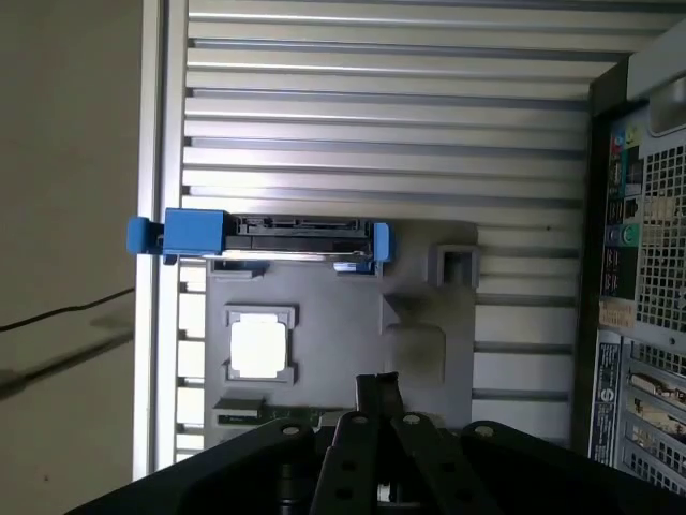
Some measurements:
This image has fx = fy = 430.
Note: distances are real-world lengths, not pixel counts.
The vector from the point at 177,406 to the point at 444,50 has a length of 37.2 cm.
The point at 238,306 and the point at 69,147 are 124.6 cm apart.
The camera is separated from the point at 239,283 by 34.8 cm.
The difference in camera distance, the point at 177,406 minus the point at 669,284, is 8.7 cm.
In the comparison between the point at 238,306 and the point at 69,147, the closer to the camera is the point at 238,306.
